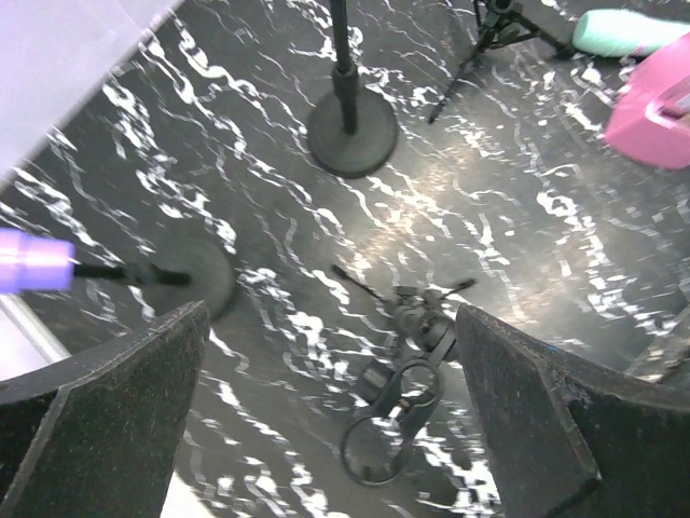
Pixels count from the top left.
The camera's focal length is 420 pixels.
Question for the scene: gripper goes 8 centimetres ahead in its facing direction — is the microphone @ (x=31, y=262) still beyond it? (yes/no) No.
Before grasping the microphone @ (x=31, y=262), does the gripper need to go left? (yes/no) Yes.
